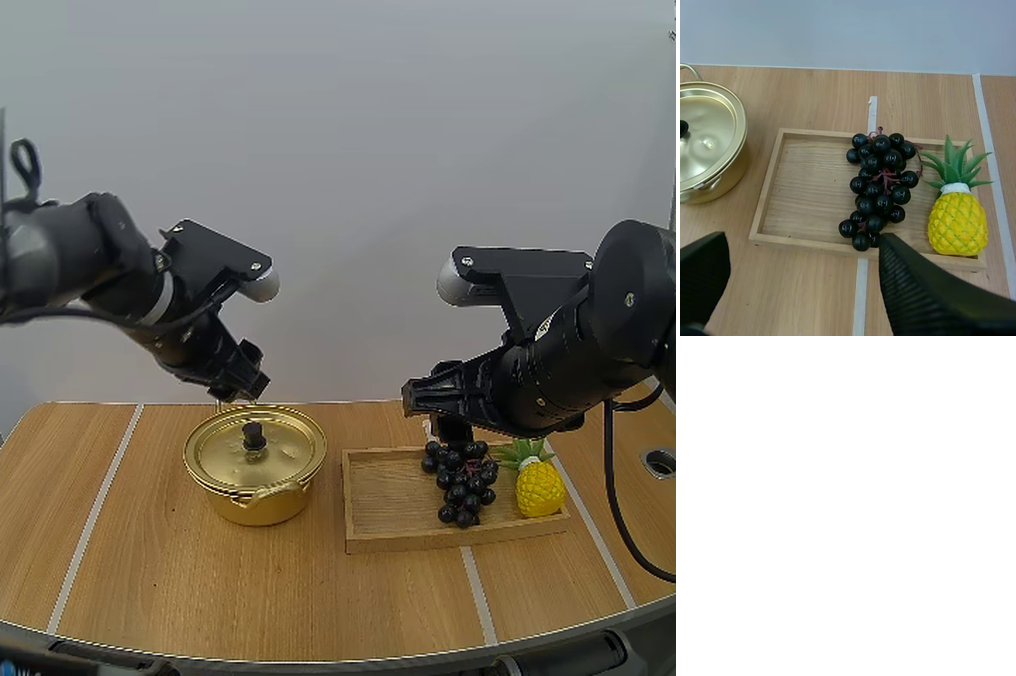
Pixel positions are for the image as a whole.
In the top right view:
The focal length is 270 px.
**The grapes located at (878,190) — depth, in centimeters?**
31.0 centimeters

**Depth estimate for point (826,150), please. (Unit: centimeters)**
38.1 centimeters

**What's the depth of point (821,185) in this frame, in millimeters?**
355 millimeters

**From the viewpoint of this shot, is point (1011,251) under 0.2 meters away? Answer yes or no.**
No

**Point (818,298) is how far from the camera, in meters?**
0.297 meters

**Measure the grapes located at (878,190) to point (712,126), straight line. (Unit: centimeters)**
21.5 centimeters

